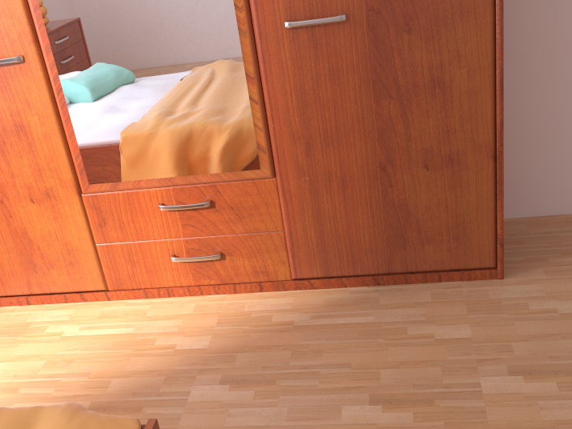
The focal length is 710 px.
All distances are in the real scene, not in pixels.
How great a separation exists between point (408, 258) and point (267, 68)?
0.78 meters

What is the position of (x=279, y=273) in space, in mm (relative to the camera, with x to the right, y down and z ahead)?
(-21, 206, 2475)

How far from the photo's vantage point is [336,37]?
2108 mm

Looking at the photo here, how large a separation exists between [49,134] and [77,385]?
83 cm

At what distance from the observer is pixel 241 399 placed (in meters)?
1.97

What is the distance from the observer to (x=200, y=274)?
99.0 inches

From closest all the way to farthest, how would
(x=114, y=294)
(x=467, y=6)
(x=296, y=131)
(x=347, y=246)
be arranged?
(x=467, y=6), (x=296, y=131), (x=347, y=246), (x=114, y=294)

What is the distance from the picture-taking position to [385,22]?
2.07 meters

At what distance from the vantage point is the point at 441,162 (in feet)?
7.32

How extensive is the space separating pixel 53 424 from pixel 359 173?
1.23 metres

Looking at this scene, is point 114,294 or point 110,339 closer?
point 110,339

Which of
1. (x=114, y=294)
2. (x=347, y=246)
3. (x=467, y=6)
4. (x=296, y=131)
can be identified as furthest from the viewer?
(x=114, y=294)

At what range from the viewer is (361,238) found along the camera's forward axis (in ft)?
7.78

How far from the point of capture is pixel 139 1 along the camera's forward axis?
6.98ft

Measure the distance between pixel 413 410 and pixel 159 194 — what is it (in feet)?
3.64

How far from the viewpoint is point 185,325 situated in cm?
237

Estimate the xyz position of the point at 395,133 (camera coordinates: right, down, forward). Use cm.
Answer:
(34, -25, 221)

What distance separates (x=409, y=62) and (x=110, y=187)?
3.49 ft

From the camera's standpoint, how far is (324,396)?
1.94m

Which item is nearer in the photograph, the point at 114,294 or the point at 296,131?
the point at 296,131

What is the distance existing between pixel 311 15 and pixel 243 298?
0.98 meters

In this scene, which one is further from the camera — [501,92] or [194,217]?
[194,217]

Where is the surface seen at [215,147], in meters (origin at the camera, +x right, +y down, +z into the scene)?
(-0.23, -0.21, 2.29)
